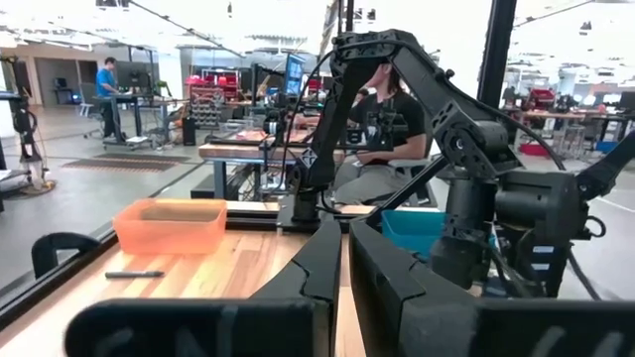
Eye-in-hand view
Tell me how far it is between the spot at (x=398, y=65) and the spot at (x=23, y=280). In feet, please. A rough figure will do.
8
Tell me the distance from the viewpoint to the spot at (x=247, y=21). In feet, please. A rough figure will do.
15
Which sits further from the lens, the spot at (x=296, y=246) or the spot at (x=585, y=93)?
spot at (x=585, y=93)
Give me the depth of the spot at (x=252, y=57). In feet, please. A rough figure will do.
16
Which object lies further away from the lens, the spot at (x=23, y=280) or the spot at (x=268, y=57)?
spot at (x=268, y=57)
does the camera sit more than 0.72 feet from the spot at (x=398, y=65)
Yes
